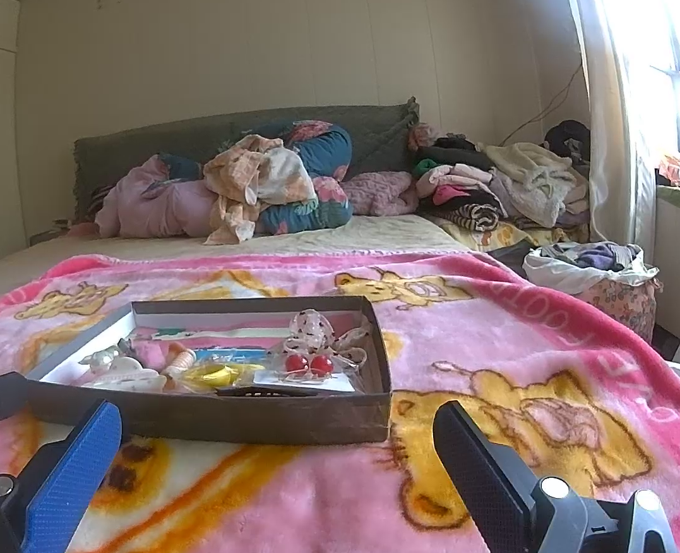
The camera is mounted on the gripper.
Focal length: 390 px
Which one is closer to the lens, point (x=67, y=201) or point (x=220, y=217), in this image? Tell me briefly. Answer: Of point (x=220, y=217) and point (x=67, y=201), the one nearer the lens is point (x=220, y=217).
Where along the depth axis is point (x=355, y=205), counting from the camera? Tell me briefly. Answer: The range from the camera to point (x=355, y=205) is 1.7 meters.
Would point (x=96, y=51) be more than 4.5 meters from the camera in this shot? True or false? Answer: False
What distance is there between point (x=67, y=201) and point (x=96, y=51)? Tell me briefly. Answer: A string stretched from point (x=67, y=201) to point (x=96, y=51) would measure 1.1 meters.
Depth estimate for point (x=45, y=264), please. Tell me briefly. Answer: Point (x=45, y=264) is at a depth of 1.1 meters.
